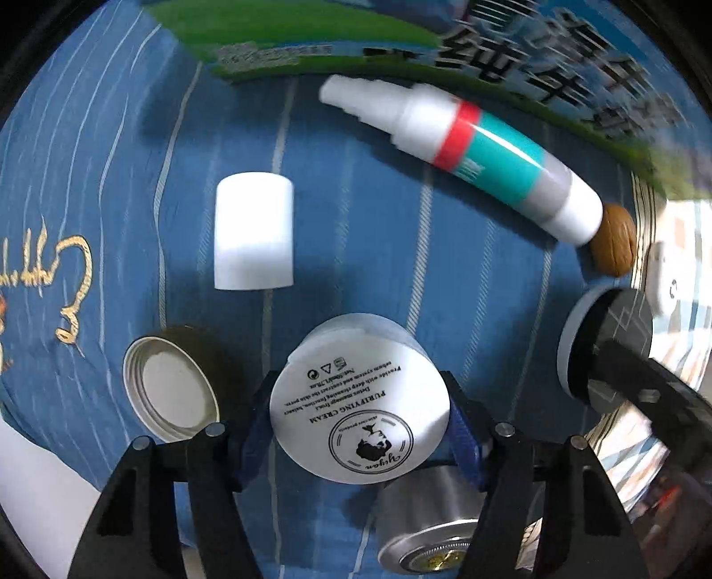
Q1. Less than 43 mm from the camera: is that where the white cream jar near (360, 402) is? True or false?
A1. false

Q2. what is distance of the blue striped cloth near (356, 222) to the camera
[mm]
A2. about 133 mm

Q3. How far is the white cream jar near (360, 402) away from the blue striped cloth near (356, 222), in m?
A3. about 0.088 m

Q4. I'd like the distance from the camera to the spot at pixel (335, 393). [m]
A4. about 0.083 m

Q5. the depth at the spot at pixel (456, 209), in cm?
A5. about 13.1 cm

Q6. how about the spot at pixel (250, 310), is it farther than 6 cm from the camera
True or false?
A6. true

